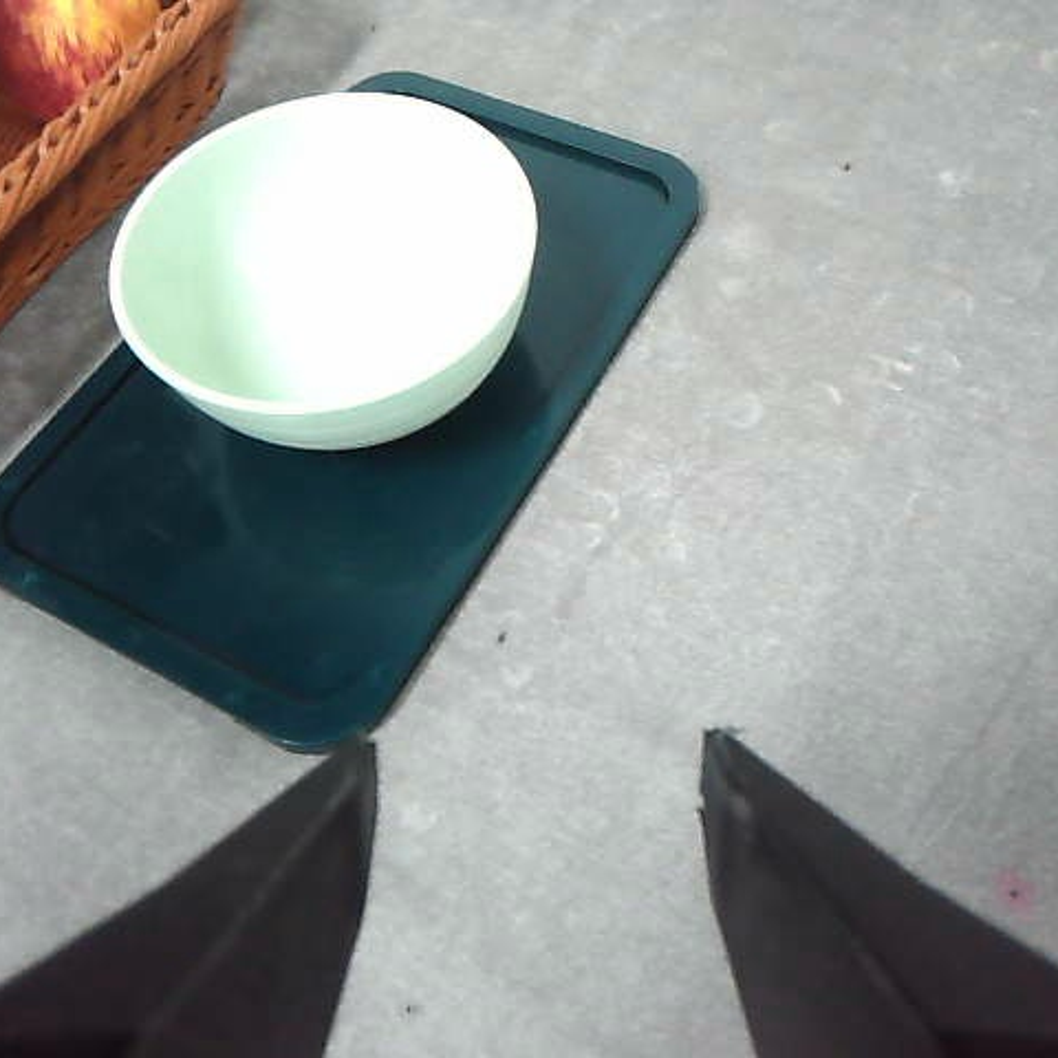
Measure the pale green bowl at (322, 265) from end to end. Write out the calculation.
True size ≈ 13.1 cm
Opposite edges: (121, 230), (522, 303)
Size in pixels = √((522 - 121)² + (303 - 230)²) = 408 px
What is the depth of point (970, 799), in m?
0.279
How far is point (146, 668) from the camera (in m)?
0.312
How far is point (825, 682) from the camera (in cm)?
29.8
